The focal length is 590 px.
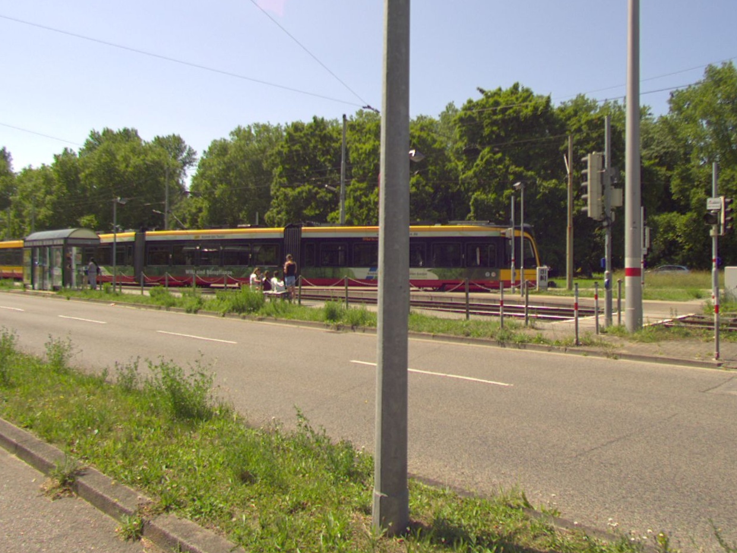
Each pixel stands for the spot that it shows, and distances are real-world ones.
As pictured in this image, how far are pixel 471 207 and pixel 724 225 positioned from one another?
29832 mm

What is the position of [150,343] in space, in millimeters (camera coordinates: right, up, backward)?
(-4360, -1284, -12178)

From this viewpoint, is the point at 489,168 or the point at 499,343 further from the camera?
the point at 489,168

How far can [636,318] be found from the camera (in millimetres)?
16196

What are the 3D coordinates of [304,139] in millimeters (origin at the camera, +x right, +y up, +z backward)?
(-6231, 13077, -58142)

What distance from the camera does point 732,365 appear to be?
8.78 metres

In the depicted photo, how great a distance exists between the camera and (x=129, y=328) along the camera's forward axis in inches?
590

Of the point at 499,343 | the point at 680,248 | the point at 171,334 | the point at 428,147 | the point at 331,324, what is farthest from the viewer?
the point at 680,248

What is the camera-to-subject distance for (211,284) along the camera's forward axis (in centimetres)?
3434

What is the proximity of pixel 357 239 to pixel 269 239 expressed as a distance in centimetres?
510

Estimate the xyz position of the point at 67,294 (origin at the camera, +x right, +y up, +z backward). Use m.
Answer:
(-13.79, -0.78, -27.92)

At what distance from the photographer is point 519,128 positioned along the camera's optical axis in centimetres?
4715

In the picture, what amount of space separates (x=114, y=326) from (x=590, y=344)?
1168 centimetres

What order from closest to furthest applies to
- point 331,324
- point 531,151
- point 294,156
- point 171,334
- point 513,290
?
point 171,334
point 331,324
point 513,290
point 531,151
point 294,156

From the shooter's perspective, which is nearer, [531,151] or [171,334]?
[171,334]

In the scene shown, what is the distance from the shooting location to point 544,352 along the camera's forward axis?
35.7ft

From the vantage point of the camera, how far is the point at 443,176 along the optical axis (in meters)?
52.2

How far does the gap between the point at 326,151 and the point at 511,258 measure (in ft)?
113

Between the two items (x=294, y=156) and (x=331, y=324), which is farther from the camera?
(x=294, y=156)

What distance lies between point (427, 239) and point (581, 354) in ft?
64.1

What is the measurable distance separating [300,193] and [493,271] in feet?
102

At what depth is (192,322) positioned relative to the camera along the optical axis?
17.2 metres

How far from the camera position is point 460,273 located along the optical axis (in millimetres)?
29185
